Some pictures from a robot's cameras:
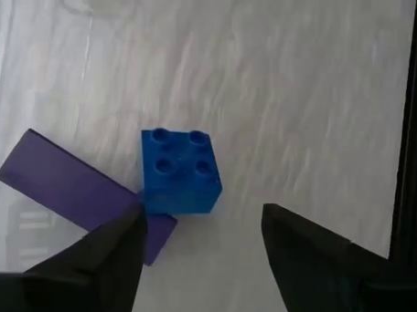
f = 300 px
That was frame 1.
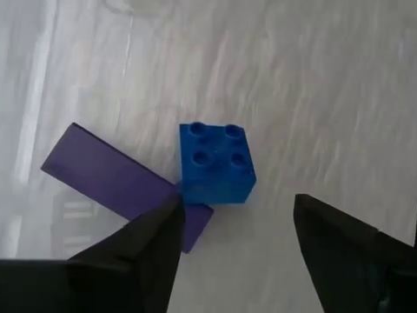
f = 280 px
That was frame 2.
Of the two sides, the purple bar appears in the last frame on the left.
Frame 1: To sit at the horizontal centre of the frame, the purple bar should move right.
